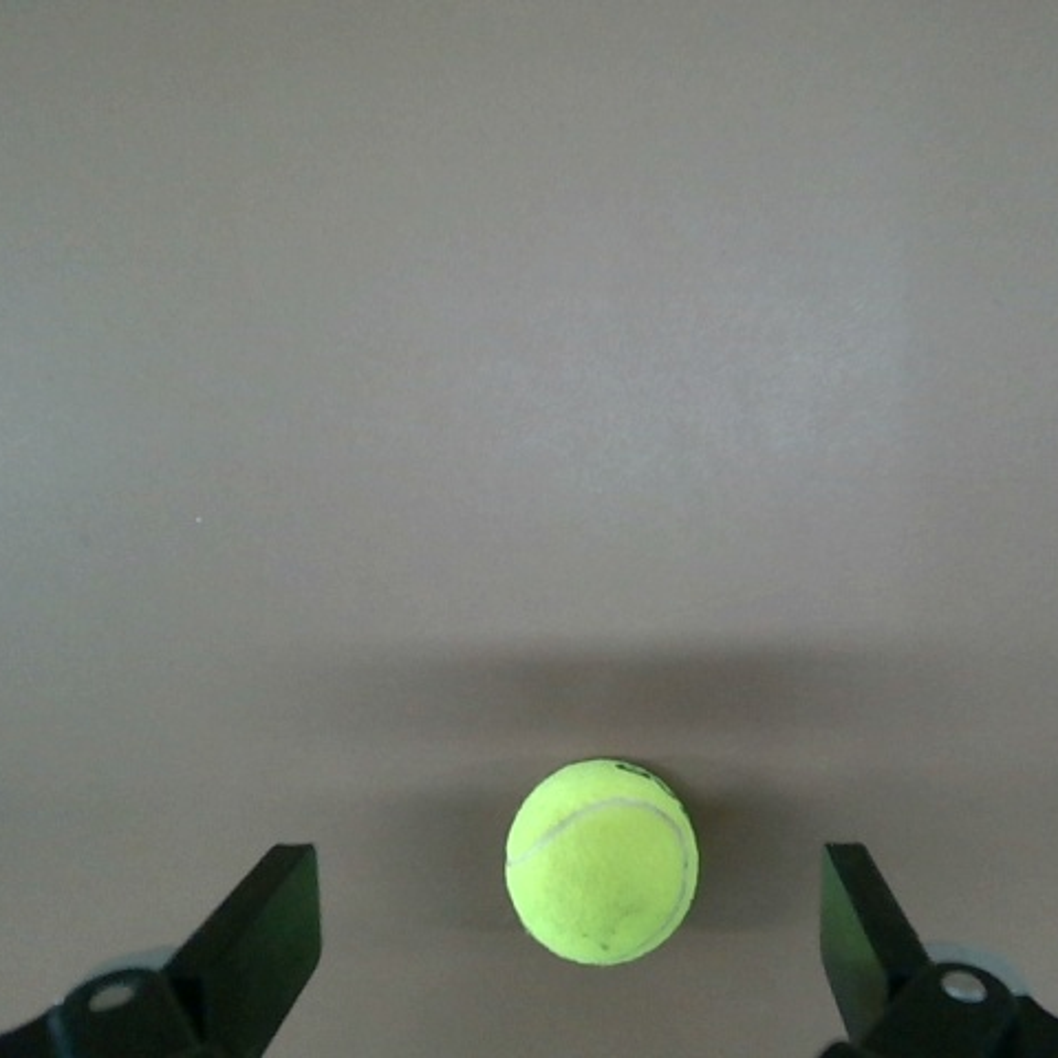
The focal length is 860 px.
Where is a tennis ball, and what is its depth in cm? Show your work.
Location: (602, 860)
Edge pixels: (602, 759), (602, 966)
Size in the image = 966 − 759 = 207 px
Real size ≈ 6.6 cm
Distance = focal length × real size / size in the image = 860 × 6.6 / 207 = 27.4 cm
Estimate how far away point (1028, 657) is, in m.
0.31
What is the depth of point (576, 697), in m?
0.32
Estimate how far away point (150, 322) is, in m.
0.32
